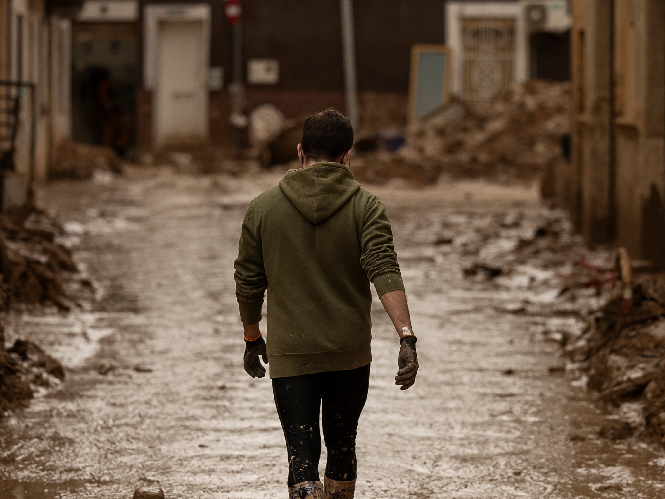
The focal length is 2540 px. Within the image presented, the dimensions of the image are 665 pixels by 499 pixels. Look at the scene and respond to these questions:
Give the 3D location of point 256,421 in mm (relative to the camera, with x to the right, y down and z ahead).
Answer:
(-411, 933, 13765)

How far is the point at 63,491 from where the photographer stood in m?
11.3

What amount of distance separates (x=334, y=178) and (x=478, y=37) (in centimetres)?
4694

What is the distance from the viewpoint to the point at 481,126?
5081 cm

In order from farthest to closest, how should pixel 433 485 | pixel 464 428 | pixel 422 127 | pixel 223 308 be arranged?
pixel 422 127
pixel 223 308
pixel 464 428
pixel 433 485

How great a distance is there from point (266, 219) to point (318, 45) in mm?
47267

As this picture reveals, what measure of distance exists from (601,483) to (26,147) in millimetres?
29537

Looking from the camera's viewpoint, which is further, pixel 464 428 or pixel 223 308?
pixel 223 308

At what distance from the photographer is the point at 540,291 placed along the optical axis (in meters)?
23.1

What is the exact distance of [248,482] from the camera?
451 inches

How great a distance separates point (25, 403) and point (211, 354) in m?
3.11

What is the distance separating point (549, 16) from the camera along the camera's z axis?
54475 mm

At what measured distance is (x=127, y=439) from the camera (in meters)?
13.1

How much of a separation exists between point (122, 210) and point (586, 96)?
10.1 m

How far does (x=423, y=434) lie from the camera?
522 inches

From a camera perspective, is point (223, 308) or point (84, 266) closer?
point (223, 308)

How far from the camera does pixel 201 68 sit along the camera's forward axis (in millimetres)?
57167

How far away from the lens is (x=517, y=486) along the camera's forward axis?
1145cm

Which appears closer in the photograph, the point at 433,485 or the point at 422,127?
the point at 433,485

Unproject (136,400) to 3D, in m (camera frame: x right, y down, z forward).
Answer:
(-1.15, 0.88, 14.83)

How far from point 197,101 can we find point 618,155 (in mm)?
30933

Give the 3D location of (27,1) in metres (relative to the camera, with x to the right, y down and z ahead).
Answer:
(-4.99, -4.05, 41.46)

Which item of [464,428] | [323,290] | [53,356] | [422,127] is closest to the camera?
[323,290]
